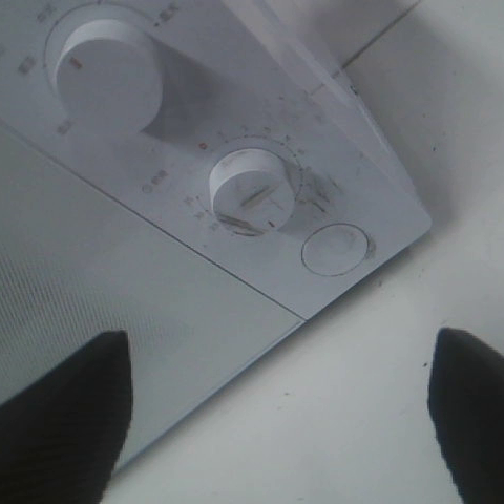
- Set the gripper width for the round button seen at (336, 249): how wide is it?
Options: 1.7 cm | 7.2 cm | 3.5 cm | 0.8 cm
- 3.5 cm
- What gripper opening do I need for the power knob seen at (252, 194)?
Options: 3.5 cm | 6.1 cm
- 3.5 cm
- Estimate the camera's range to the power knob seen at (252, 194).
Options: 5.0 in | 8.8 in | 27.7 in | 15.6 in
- 8.8 in
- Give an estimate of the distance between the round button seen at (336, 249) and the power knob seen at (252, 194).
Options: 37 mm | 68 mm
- 68 mm
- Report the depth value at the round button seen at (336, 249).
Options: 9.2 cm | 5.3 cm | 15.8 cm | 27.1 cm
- 27.1 cm
